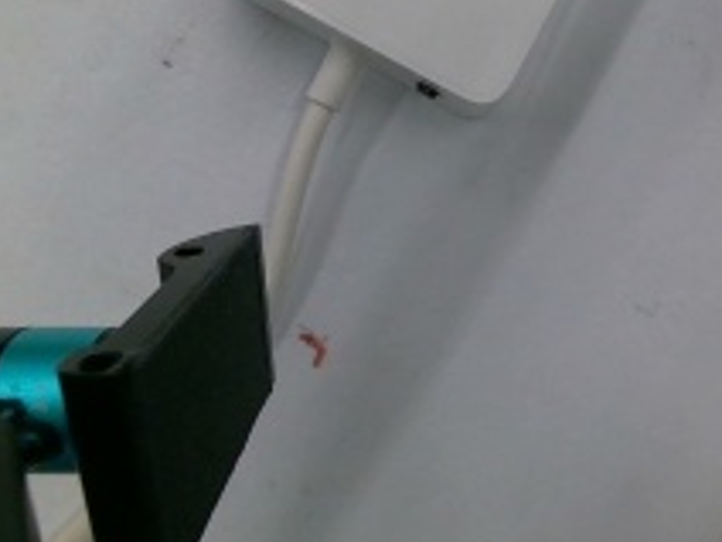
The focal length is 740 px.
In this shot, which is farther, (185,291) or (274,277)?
(274,277)

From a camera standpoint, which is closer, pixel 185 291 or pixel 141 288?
pixel 185 291

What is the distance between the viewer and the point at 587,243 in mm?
218

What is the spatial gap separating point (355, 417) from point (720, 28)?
6.36 inches

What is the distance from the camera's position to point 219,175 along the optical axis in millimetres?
224

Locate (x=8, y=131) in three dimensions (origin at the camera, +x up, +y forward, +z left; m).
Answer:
(0.040, 0.228, 0.100)

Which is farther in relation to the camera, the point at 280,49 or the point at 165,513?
the point at 280,49

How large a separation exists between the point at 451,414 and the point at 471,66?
0.104 metres

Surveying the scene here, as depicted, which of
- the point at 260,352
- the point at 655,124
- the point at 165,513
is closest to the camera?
the point at 165,513

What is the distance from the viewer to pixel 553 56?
213 millimetres

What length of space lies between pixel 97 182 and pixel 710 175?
0.183m

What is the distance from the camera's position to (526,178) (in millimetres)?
218

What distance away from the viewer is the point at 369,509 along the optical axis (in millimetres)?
232

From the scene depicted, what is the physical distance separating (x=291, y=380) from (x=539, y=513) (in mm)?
88

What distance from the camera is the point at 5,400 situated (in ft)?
0.271

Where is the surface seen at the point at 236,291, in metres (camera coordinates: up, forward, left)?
(-0.003, 0.101, 0.016)

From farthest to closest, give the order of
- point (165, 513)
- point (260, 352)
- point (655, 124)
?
point (655, 124)
point (260, 352)
point (165, 513)

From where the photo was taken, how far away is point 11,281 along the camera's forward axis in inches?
9.14

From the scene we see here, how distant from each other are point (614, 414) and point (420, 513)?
6.8cm

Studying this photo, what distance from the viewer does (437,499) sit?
23.0 centimetres

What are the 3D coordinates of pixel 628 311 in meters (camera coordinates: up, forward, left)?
(-0.013, 0.219, -0.082)

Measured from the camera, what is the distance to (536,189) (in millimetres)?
218
